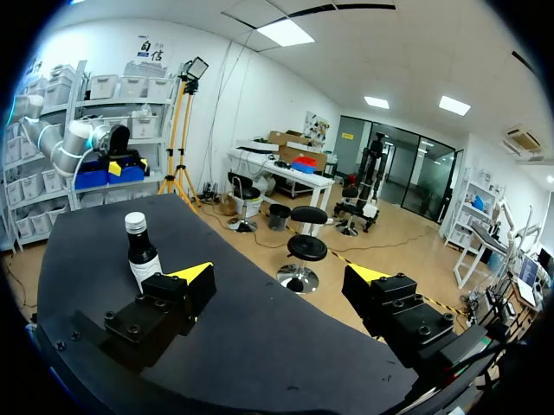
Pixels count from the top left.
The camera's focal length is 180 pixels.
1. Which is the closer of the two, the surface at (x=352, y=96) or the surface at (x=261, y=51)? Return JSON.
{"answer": "surface at (x=261, y=51)"}
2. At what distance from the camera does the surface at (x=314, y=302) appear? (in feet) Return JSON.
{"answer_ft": 4.2}
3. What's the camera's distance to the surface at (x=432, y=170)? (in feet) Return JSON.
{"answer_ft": 11.5}
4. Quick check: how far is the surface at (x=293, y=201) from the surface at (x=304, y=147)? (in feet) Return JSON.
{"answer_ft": 3.1}
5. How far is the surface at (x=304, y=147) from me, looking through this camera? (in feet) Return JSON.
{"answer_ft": 9.6}
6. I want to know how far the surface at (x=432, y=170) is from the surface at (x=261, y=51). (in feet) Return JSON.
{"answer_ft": 15.6}
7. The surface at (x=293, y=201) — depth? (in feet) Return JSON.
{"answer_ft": 10.4}
